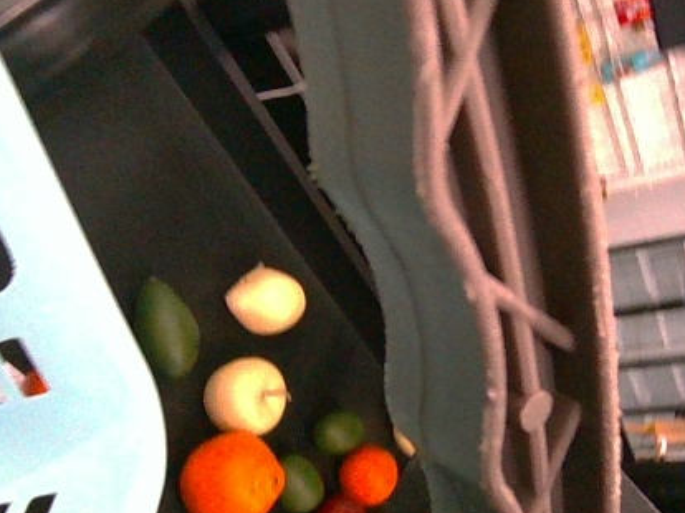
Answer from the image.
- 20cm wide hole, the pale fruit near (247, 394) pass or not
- Yes.
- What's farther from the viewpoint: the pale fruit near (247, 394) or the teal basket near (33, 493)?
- The pale fruit.
